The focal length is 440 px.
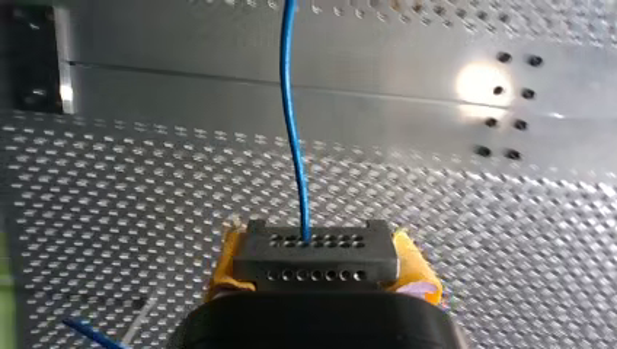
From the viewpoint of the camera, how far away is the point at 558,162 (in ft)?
1.46

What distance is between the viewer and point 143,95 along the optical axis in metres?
0.43

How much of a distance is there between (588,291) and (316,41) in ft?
1.33

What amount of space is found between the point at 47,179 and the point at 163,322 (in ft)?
0.66

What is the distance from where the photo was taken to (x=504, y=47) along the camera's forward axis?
1.356 ft

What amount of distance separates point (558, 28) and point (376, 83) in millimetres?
173

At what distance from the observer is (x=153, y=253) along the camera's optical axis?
19.02 inches

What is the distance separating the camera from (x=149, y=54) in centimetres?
41.7

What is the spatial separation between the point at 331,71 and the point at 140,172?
220 mm

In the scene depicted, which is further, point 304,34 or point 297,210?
point 297,210

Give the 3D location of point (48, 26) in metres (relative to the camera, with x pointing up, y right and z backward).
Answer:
(0.148, -0.243, -0.407)

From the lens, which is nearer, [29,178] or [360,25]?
[360,25]

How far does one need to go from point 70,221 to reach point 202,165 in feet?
0.52

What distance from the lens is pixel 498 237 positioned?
47.3 cm

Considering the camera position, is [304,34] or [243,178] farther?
[243,178]

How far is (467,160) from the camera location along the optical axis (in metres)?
0.45

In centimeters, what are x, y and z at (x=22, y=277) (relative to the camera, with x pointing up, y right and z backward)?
(-10.2, -32.4, -49.4)

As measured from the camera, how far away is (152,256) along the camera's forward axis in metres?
0.48

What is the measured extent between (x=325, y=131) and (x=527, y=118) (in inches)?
7.84

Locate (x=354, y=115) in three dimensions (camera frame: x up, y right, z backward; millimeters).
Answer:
(71, 44, -434)

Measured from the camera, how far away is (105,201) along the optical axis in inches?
18.34
